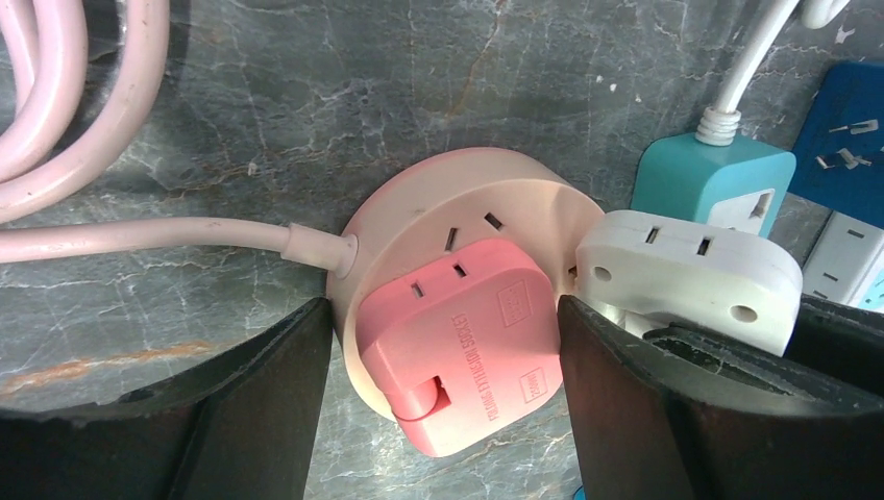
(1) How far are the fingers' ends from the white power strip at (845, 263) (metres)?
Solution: About 0.248 metres
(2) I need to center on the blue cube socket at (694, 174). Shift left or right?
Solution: Right
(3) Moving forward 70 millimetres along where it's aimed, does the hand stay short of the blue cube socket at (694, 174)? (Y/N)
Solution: N
